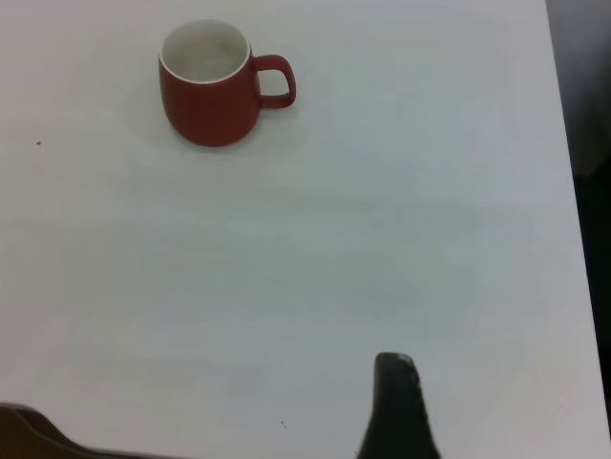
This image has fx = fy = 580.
Operator: Width of the red cup please. Report lengths in m.
Robot: 0.103 m
Operator: Need depth of the red cup from the camera. Report lengths in m.
Robot: 0.497 m
